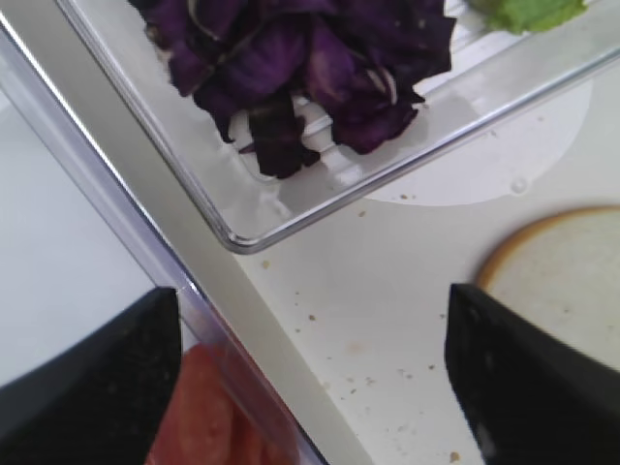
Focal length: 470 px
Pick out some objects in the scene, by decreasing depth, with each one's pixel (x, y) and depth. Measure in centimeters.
1. round bread slice: [561, 273]; 18.9 cm
2. clear plastic tray: [494, 75]; 17.3 cm
3. red tomato: [196, 428]; 16.2 cm
4. purple cabbage: [362, 61]; 15.1 cm

